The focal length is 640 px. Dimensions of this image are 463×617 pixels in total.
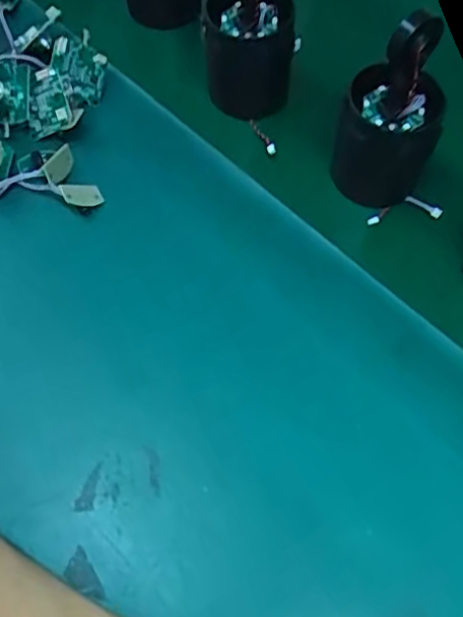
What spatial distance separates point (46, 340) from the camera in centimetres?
36.1

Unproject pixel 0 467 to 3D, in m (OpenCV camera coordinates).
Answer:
(-0.116, 0.080, 0.325)

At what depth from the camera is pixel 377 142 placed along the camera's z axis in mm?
354

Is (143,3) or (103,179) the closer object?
(103,179)

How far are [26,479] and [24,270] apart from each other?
0.120m

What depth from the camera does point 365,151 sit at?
36.2 centimetres

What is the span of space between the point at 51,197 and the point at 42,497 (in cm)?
17.1

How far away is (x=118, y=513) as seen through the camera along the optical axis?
0.306 m

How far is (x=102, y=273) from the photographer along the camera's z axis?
1.233 feet

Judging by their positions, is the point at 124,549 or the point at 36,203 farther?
the point at 36,203

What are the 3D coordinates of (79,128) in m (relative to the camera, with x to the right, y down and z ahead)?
(-0.095, -0.113, 0.396)

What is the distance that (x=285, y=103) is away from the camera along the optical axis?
423 millimetres

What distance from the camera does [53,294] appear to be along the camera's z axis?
370 millimetres

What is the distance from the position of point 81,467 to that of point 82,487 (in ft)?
0.036

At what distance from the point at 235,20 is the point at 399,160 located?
135mm

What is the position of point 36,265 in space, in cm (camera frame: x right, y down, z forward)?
(-11.4, -2.5, 37.2)

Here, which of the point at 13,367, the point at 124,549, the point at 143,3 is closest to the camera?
the point at 124,549

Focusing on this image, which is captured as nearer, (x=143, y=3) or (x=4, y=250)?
(x=4, y=250)

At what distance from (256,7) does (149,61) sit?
0.413ft

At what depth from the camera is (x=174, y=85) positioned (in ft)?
1.592

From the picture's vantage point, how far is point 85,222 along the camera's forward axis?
1.246 ft

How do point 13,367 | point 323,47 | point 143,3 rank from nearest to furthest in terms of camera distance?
point 13,367, point 323,47, point 143,3

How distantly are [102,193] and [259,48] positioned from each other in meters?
0.129
